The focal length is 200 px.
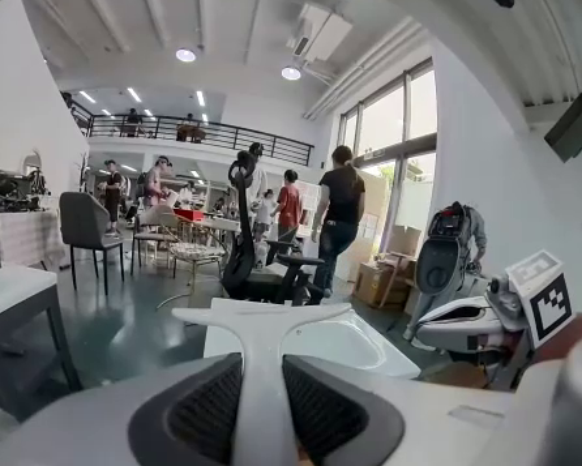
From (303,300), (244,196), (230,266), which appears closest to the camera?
(303,300)

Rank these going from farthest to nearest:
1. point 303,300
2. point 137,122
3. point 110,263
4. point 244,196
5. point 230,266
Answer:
1. point 137,122
2. point 110,263
3. point 230,266
4. point 244,196
5. point 303,300

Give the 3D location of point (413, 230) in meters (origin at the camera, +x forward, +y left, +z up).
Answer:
(2.701, -1.763, 0.074)

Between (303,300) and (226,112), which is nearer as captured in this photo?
(303,300)

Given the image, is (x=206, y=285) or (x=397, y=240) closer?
(x=206, y=285)

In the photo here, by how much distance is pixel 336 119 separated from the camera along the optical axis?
19.576 ft

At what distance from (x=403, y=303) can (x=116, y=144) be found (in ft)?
27.053

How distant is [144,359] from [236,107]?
7298mm

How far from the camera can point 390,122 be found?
4036mm

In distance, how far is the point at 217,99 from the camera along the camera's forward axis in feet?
19.427

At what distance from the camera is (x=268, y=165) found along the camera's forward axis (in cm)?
631.5

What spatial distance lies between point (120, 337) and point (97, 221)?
0.832m

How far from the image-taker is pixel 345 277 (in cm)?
354.3

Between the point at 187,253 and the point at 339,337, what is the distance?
1097 mm

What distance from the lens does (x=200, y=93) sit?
18.656 feet

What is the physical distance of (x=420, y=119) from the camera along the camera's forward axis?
326.5 centimetres

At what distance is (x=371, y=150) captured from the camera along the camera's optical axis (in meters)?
4.555

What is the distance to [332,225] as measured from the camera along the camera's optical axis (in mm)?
1809

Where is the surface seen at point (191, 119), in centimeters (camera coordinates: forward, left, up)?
(562.4, 311.4, 384.4)

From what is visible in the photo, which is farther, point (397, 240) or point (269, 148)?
point (269, 148)

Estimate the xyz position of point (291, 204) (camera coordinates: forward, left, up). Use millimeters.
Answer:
(2843, -13, 413)

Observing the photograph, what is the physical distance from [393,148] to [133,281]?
4.801 m

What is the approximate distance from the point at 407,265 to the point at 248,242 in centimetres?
231.6
